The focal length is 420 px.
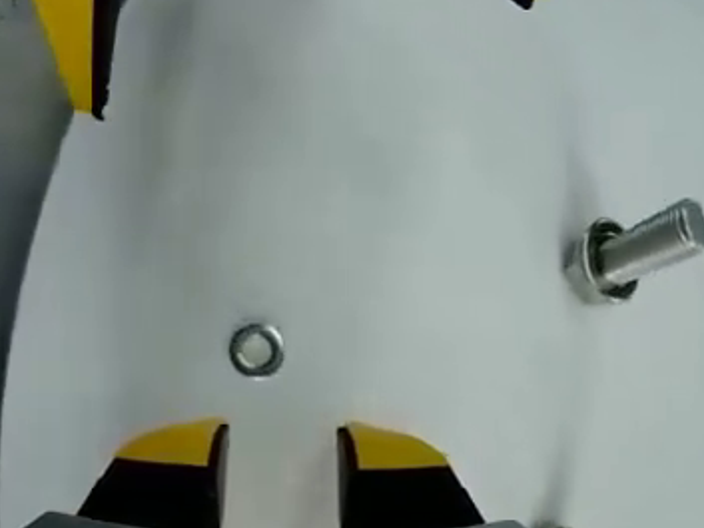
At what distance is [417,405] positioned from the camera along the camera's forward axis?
14.7cm

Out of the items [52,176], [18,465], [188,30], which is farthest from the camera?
[188,30]

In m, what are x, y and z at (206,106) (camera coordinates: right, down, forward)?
(-0.060, -0.068, 0.164)

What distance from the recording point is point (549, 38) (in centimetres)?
20.9

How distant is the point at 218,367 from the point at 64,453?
0.07m

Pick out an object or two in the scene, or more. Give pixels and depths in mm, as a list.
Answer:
- washer [256,345]: 144 mm

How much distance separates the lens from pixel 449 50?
19.1 centimetres

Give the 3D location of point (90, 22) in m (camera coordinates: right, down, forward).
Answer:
(-0.048, -0.047, 0.060)

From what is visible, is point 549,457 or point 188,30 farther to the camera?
point 188,30

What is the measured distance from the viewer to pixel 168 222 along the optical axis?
0.15 metres

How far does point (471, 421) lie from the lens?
149 millimetres

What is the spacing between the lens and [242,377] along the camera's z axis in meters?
0.14

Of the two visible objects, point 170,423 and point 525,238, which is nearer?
point 170,423

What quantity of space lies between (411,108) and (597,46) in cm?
16.0

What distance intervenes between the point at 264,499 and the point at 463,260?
0.12m

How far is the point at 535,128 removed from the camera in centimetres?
18.7

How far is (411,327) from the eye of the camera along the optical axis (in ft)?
0.50

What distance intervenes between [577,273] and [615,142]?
0.09 meters
